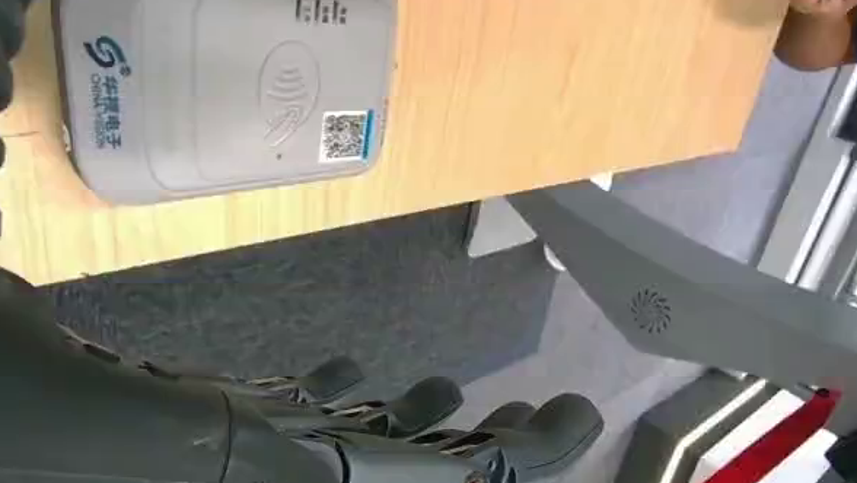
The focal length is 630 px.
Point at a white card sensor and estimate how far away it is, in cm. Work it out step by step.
Location: (225, 70)
Edge pixels: (61, 89), (393, 45)
Span in pixels = sqrt((393 - 61)^2 + (89 - 45)^2) = 335 px
Actual span: about 13.0 cm
Distance = focal length * actual span / span in pixels = 630 * 13.0 / 335 = 24.4 cm
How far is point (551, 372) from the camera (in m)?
2.29
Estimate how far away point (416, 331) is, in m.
1.66
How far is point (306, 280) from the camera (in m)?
1.34
